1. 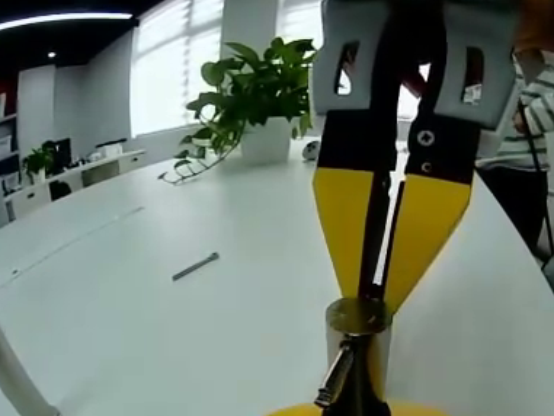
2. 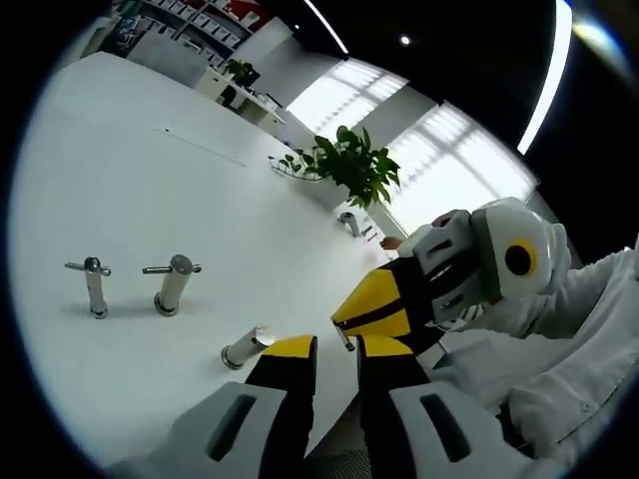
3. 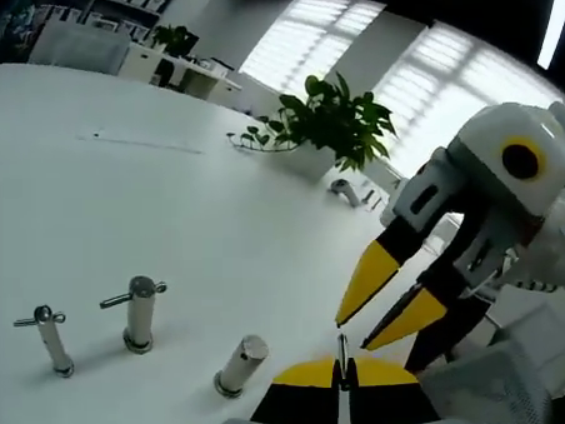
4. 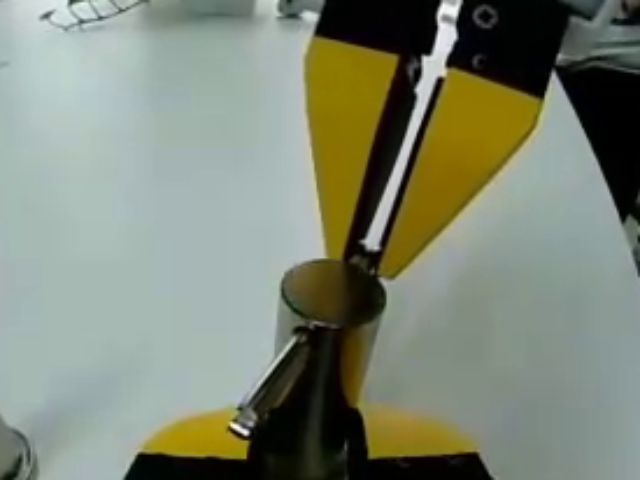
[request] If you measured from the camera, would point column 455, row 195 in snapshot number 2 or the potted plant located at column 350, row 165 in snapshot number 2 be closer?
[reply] the potted plant located at column 350, row 165 in snapshot number 2
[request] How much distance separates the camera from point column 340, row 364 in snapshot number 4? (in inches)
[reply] approximately 4 inches
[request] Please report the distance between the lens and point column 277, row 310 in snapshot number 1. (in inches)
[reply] approximately 8 inches
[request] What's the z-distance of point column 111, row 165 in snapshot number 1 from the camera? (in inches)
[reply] approximately 119 inches
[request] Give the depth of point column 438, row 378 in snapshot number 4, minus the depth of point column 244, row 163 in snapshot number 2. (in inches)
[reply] -14 inches
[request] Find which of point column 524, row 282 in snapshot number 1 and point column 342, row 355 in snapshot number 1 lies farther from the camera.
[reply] point column 524, row 282 in snapshot number 1
